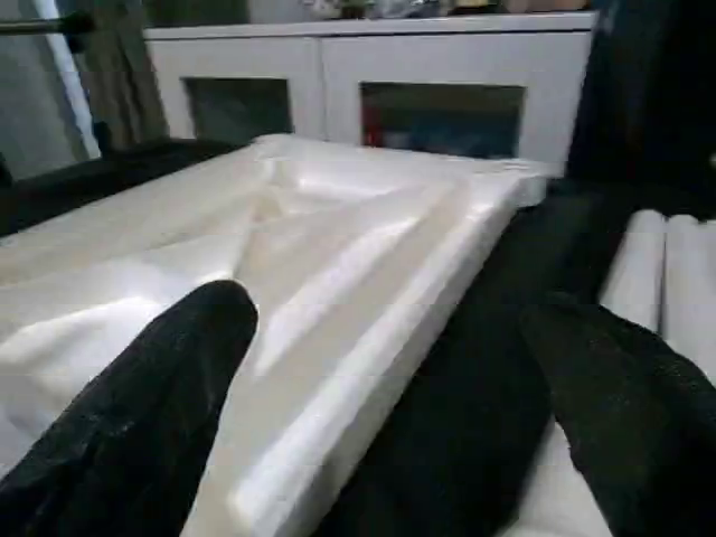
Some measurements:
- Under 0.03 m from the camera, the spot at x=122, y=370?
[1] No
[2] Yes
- [1]
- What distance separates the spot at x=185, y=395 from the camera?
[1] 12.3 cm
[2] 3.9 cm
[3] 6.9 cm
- [3]
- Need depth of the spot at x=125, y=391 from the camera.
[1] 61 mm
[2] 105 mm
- [1]
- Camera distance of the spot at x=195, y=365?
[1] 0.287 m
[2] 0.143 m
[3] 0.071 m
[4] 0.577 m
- [3]
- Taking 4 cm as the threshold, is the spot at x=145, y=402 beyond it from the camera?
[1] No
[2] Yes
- [2]
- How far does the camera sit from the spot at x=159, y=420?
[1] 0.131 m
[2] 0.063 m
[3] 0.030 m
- [2]
